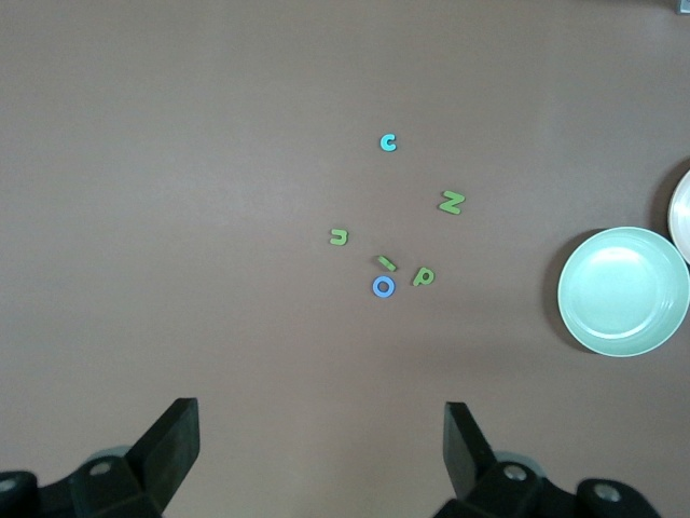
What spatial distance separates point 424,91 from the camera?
637 millimetres

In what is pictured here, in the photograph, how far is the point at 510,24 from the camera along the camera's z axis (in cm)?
62.7

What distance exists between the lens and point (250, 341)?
2.205 feet

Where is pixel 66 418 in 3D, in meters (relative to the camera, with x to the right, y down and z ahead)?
(-0.469, 0.257, 0.689)

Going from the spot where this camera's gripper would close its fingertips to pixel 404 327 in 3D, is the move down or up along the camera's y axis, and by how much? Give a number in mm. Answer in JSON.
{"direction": "down", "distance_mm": 39}

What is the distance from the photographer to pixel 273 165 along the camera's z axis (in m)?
0.65

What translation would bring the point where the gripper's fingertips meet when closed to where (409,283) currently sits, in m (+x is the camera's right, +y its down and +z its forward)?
(0.106, -0.031, 0.495)

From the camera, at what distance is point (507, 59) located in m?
0.63

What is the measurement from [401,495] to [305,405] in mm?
220

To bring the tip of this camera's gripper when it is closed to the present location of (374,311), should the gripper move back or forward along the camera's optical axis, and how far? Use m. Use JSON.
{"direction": "forward", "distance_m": 0.500}

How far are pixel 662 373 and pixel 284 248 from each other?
63.4cm

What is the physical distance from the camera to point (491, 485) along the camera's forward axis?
0.331 feet

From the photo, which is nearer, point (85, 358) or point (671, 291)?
point (671, 291)

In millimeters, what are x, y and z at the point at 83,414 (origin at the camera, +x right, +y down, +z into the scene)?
(-440, 251, 687)

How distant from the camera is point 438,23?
0.63m

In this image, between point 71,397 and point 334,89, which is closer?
point 334,89

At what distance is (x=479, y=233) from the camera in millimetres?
651

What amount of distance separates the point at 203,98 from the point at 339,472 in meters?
0.64

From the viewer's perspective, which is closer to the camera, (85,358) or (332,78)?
(332,78)

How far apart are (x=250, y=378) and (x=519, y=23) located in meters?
0.69

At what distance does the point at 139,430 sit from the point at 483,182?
2.250 ft

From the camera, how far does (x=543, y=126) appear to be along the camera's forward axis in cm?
63.7

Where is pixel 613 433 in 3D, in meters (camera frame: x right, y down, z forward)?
(0.429, 0.274, 0.669)

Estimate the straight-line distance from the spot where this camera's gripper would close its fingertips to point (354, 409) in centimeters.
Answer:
54.1

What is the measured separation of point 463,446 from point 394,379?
1.855 feet
